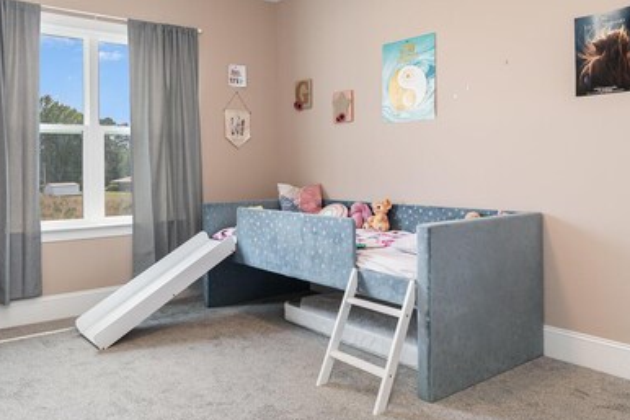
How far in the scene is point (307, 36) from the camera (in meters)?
4.35

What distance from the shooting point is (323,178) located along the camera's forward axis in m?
4.31

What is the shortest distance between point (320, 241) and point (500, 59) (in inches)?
58.3

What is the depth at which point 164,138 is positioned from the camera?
3.85 m

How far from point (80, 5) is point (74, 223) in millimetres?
1542

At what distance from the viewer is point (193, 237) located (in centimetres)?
377

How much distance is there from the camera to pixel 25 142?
3173mm

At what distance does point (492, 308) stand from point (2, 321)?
114 inches

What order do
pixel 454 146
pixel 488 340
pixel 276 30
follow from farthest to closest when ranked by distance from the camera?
1. pixel 276 30
2. pixel 454 146
3. pixel 488 340

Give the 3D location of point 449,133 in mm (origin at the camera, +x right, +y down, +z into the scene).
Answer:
(822, -488, 3421)

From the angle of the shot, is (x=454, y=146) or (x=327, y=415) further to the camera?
(x=454, y=146)

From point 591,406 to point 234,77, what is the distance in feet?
10.5

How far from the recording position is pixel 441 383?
2.50 m

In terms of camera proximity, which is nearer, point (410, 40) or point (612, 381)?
point (612, 381)

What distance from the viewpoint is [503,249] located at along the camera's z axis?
110 inches

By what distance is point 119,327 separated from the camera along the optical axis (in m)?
2.98

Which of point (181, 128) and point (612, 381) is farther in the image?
point (181, 128)

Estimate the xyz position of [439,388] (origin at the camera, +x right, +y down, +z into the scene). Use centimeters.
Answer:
(53, 77, 250)

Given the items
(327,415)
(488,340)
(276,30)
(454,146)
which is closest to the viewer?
(327,415)

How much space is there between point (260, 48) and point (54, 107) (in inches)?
73.0

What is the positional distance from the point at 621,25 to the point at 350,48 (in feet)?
5.84

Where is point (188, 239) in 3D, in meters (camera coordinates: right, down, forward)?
(-0.98, 0.22, 4.02)

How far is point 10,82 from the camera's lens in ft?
10.2
